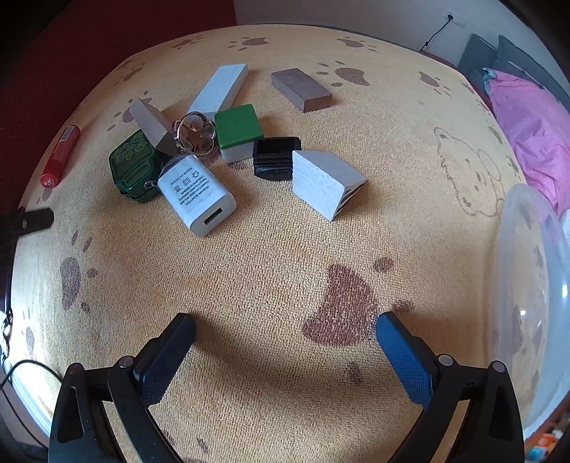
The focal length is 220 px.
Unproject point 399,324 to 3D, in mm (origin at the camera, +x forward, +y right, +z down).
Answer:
(92, 55, 36)

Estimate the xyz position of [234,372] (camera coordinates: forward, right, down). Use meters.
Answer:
(0.102, -0.027, 0.064)

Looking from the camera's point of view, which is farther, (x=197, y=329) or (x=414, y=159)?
(x=414, y=159)

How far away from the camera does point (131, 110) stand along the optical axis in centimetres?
12.9

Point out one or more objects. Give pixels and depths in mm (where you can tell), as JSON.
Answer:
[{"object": "dark green tin", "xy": [134, 166], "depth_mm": 118}, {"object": "yellow paw-print cloth", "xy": [271, 249], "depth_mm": 121}, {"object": "metal keyring", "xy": [194, 134]}, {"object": "brown wooden block", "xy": [301, 89], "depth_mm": 144}, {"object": "white USB charger", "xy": [196, 196], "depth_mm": 108}, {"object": "clear plastic bowl", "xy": [531, 285]}]

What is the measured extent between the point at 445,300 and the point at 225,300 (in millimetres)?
134

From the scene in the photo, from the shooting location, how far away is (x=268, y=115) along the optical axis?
0.498 feet

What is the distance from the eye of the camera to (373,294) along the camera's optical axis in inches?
4.45

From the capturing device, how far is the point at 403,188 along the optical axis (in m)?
0.133

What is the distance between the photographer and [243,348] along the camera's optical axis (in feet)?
0.347

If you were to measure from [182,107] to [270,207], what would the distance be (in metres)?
0.149

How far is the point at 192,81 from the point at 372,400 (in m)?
0.325

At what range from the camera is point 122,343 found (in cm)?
10.4

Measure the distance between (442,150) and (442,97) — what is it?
0.432 ft

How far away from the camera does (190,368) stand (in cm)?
10.2

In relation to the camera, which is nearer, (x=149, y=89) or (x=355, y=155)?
(x=355, y=155)

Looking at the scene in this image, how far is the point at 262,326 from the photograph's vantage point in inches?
4.29

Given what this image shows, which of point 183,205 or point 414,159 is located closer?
point 183,205
